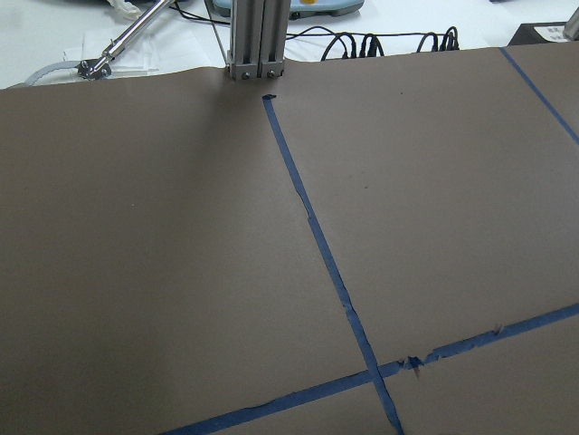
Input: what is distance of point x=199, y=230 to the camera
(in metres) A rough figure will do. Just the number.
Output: 0.41
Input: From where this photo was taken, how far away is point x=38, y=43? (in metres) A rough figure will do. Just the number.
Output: 0.66
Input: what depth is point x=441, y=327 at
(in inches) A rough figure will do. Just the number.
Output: 15
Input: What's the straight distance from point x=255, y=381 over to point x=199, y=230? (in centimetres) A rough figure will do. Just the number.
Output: 15
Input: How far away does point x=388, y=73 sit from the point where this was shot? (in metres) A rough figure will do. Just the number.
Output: 0.58
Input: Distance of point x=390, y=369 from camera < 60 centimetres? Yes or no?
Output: Yes.
